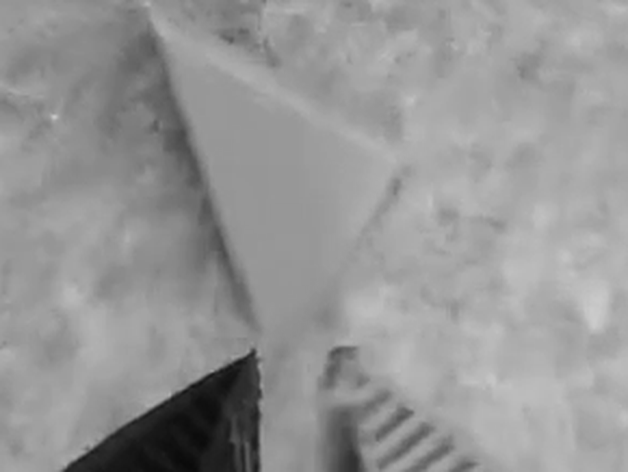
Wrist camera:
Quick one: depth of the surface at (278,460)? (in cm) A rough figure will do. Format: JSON {"estimate_cm": 14}
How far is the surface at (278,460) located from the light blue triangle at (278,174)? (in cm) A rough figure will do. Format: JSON {"estimate_cm": 5}
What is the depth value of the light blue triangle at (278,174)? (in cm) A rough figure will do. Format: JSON {"estimate_cm": 12}
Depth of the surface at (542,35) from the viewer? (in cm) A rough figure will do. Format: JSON {"estimate_cm": 12}
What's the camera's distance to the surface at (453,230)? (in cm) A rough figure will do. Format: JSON {"estimate_cm": 13}
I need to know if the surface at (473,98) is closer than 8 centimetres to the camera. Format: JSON {"estimate": false}
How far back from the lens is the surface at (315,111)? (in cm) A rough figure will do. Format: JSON {"estimate_cm": 12}
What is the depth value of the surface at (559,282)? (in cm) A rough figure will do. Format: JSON {"estimate_cm": 13}
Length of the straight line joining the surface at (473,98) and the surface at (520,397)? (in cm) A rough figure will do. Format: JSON {"estimate_cm": 4}
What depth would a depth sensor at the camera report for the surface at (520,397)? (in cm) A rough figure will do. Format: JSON {"estimate_cm": 14}
